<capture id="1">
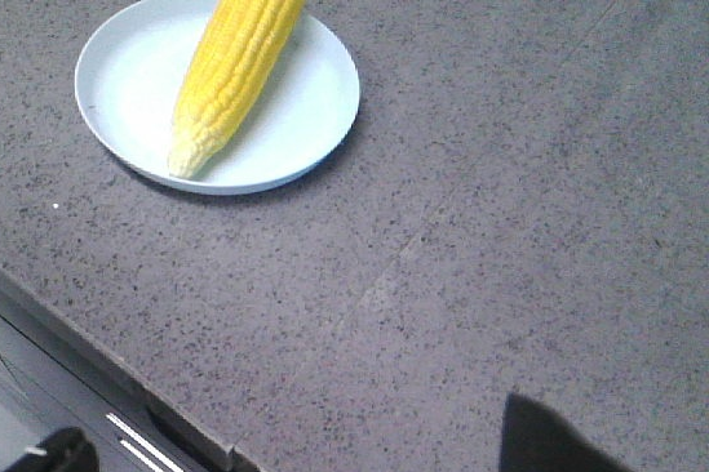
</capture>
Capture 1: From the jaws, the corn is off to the left as seen in the photo.
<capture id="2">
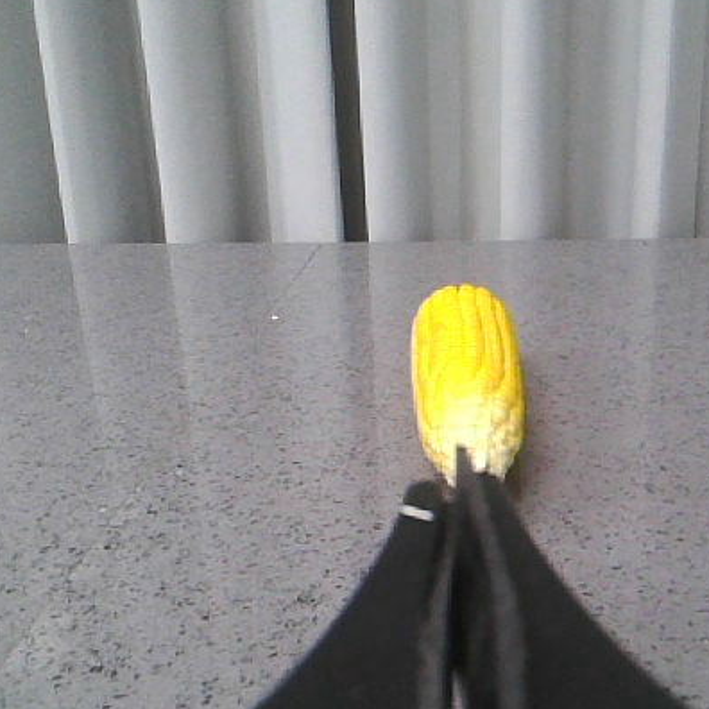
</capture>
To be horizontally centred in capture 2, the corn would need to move left.
